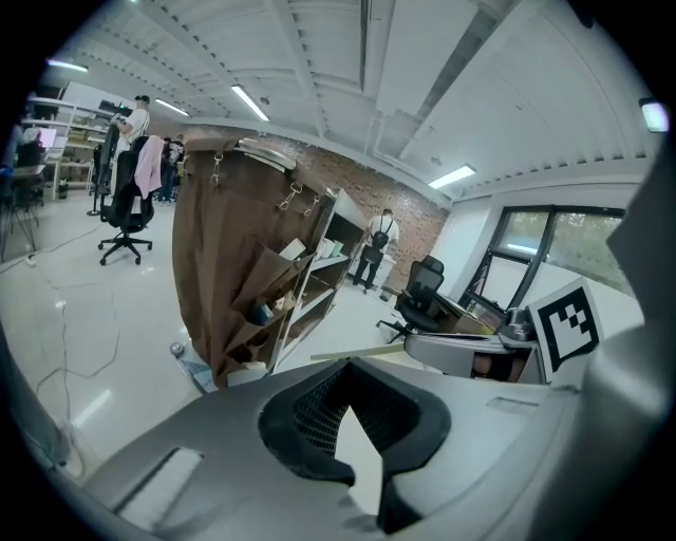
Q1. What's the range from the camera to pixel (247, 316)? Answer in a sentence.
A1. As far as I can tell, pixel (247, 316) is 37.1 cm from the camera.

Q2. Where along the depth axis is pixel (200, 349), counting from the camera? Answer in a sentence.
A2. From where the picture was taken, pixel (200, 349) is about 53.4 cm away.

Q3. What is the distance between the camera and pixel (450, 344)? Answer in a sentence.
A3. Relative to the camera, pixel (450, 344) sits at a depth of 12.2 cm.

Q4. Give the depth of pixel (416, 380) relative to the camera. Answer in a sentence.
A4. The depth of pixel (416, 380) is 6.8 cm.

